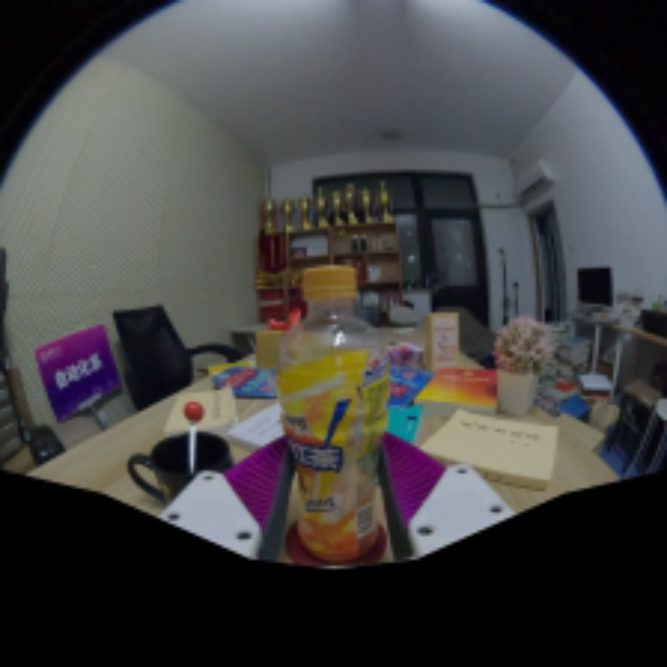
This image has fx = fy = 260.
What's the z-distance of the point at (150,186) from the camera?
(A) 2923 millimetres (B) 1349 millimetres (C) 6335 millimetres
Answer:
(B) 1349 millimetres
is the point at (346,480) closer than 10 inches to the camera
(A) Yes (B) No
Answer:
(A) Yes
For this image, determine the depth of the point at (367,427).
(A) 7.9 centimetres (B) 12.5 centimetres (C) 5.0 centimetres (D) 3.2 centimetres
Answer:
(B) 12.5 centimetres
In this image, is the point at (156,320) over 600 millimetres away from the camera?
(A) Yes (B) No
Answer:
(A) Yes
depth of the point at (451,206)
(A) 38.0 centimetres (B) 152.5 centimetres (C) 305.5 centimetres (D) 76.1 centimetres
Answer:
(C) 305.5 centimetres
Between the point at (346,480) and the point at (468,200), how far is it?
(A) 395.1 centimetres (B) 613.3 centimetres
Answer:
(A) 395.1 centimetres
